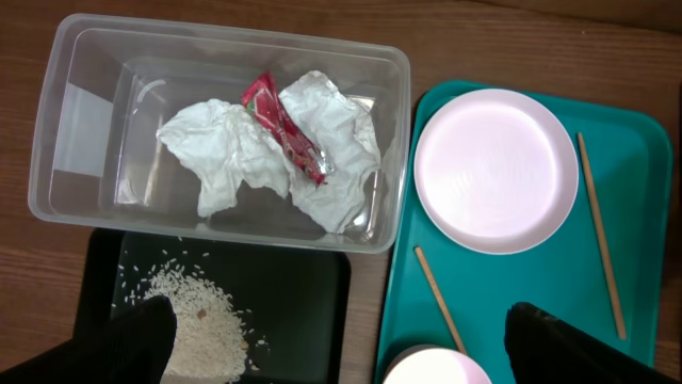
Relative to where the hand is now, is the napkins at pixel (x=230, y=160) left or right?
left
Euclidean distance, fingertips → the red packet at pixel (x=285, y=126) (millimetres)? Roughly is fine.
around 293 mm
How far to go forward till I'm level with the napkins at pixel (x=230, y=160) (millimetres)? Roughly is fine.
around 284 mm
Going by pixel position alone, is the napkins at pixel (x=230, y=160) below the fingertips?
no
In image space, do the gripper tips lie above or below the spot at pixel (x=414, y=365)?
above
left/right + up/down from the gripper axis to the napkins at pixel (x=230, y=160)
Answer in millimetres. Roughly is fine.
left: 122 mm, then down: 62 mm
